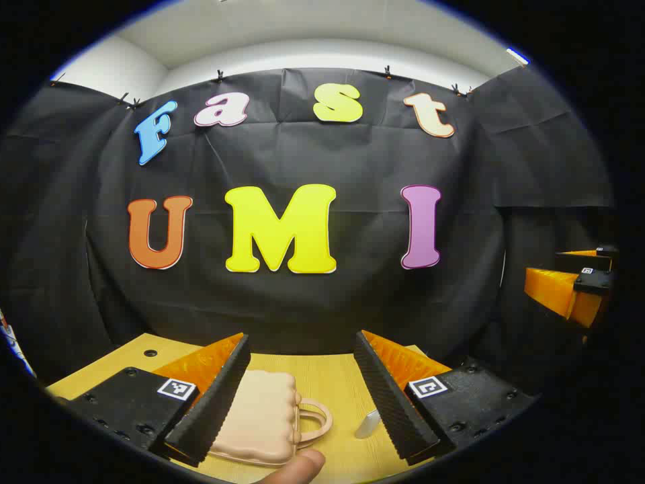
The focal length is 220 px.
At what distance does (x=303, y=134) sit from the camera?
0.646m

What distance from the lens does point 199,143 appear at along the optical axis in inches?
23.92

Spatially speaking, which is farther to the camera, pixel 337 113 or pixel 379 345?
pixel 337 113

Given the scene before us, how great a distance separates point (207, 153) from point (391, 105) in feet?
2.454

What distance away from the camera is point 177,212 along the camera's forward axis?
23.48 inches

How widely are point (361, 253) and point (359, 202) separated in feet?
0.602

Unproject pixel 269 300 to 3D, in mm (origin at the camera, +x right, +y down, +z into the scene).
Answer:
(-164, 206, 624)

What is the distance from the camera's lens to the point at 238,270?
0.615 metres

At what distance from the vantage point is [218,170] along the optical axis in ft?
2.013

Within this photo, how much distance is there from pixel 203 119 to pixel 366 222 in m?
0.760

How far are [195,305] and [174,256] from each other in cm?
20.3

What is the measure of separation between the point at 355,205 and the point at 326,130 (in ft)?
1.075

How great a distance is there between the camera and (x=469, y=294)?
2.195 feet

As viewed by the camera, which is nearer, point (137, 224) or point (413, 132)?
point (137, 224)

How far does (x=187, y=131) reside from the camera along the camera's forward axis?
60.0cm

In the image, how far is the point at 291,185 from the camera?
637 millimetres

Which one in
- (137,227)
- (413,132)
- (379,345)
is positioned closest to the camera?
(379,345)

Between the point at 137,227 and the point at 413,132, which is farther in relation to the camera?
the point at 413,132

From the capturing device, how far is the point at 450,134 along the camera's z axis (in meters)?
0.642

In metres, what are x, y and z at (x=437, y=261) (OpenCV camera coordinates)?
(0.414, 0.076, 0.681)

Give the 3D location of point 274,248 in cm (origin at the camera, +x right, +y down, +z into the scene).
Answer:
(-14.4, 2.2, 62.7)

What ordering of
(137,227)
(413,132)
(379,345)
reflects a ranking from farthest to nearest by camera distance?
(413,132) → (137,227) → (379,345)

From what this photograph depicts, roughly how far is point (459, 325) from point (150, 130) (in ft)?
5.227
